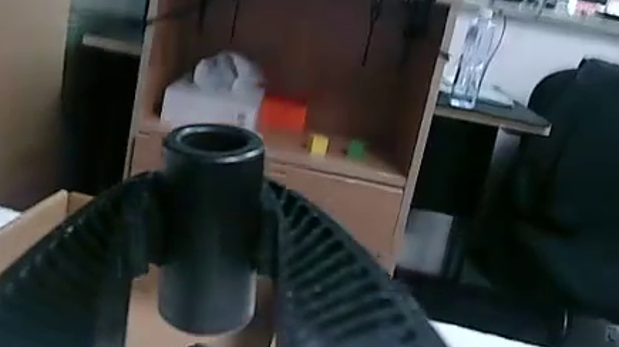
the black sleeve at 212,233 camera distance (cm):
13
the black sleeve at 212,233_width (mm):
18
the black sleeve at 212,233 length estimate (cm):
4
